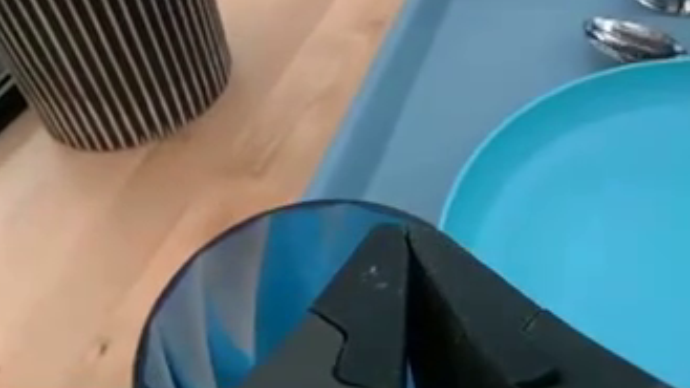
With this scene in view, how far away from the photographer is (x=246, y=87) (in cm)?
43.0

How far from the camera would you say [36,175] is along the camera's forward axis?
39.7cm

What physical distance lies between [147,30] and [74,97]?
2.32 inches

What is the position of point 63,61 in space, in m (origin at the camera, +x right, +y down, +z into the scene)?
(-0.148, -0.070, 0.353)

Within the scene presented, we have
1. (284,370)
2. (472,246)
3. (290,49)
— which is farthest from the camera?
(290,49)

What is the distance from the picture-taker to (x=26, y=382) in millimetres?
292

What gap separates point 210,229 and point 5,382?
0.112 m

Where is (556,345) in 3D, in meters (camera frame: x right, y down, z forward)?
(0.021, 0.015, 0.068)

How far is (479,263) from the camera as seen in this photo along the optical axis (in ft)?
0.297

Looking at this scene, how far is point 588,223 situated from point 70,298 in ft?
0.801

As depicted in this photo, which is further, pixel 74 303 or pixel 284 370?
pixel 74 303

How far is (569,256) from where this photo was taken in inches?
11.87

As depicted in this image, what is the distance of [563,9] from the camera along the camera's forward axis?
0.437 m

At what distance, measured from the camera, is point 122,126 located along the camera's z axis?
1.288ft

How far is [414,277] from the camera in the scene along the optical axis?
0.289 ft

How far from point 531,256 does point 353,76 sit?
175 millimetres

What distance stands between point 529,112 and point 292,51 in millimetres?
179

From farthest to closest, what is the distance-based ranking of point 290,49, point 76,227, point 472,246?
point 290,49
point 76,227
point 472,246

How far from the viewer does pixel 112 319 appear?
1.022 ft

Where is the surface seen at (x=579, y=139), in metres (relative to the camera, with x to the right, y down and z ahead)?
(0.119, -0.028, 0.343)

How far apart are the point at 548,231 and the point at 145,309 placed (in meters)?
0.187

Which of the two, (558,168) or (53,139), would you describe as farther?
(53,139)
